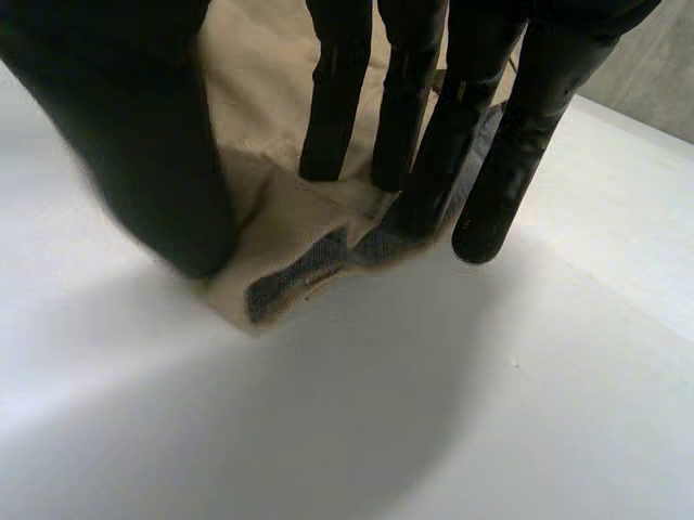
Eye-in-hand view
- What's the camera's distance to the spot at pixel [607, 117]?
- About 57.8 cm
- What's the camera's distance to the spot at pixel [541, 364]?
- About 30.1 cm
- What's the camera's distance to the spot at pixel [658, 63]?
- About 56.0 cm
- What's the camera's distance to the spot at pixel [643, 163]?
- About 48.7 cm
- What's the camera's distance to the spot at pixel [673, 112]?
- About 56.1 cm
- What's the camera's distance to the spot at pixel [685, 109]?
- About 55.3 cm
